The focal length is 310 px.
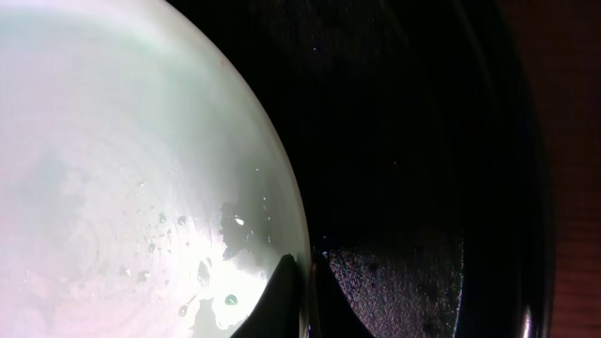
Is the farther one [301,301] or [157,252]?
[157,252]

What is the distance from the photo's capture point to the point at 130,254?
110 mm

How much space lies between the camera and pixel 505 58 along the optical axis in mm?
93

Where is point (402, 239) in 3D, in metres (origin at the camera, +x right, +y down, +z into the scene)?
(0.036, 0.025, 0.103)

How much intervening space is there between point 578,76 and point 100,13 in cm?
15.2

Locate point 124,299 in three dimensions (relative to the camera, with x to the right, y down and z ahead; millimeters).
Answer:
(-65, 49, 113)

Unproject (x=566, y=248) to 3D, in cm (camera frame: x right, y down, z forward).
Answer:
(9.1, 2.7, 10.2)

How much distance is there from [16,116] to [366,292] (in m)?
0.137

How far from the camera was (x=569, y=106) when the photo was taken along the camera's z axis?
0.310 feet

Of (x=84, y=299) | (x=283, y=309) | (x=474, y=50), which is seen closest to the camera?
(x=283, y=309)

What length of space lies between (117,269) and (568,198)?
159 mm

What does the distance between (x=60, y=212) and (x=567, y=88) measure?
6.90 inches

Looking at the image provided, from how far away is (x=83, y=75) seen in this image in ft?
0.333

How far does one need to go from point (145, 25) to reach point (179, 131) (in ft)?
0.116

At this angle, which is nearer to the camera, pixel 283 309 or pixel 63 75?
pixel 283 309

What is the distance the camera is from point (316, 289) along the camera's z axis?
7.0 centimetres

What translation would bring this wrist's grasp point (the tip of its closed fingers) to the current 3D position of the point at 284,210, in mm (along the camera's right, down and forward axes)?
(-4, -20, 9)

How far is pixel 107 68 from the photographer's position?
10.1 cm

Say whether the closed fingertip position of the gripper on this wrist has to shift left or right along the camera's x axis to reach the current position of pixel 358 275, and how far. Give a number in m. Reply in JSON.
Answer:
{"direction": "right", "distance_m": 0.021}

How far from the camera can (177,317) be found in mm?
112

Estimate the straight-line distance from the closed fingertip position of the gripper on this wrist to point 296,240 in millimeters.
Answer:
13

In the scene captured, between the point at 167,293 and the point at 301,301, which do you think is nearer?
the point at 301,301

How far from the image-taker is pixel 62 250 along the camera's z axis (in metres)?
0.111

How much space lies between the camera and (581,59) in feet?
0.302

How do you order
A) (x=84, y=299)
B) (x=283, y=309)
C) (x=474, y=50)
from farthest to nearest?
(x=84, y=299) > (x=474, y=50) > (x=283, y=309)

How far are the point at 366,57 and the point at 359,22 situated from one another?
0.036ft
